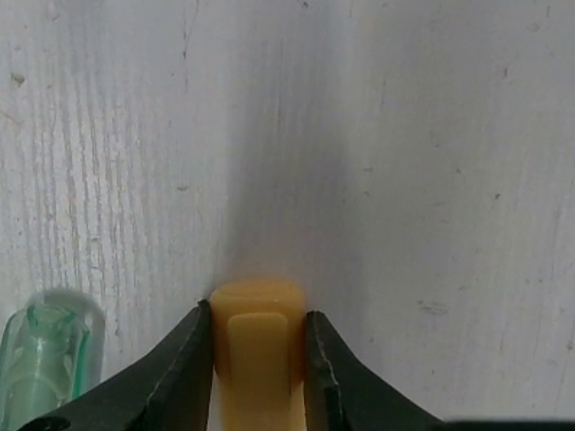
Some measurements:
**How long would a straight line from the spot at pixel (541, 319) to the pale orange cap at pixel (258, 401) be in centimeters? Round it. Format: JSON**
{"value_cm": 8}

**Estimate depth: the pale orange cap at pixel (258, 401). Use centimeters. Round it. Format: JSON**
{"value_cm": 14}

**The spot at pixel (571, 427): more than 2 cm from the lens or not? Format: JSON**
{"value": true}

